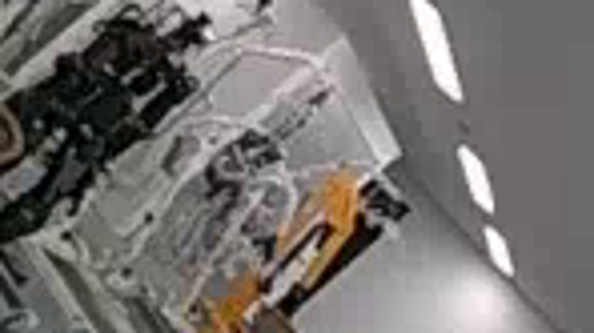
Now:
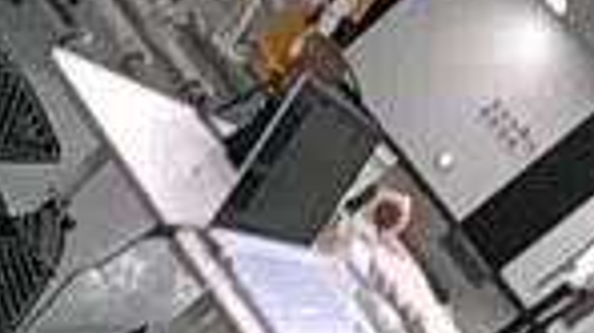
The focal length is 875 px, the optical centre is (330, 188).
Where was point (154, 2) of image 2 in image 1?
[105, 277]
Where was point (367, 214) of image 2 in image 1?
out of view
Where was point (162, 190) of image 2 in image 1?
out of view
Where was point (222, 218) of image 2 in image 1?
out of view
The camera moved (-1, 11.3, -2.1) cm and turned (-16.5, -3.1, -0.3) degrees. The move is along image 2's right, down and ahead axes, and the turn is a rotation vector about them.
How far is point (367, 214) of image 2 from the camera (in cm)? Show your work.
Same point in image 1: out of view, so can't triangulate
Depth ≈ 203.1 cm
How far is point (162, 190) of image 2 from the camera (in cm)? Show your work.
Same point in image 1: out of view, so can't triangulate
Depth ≈ 111.2 cm
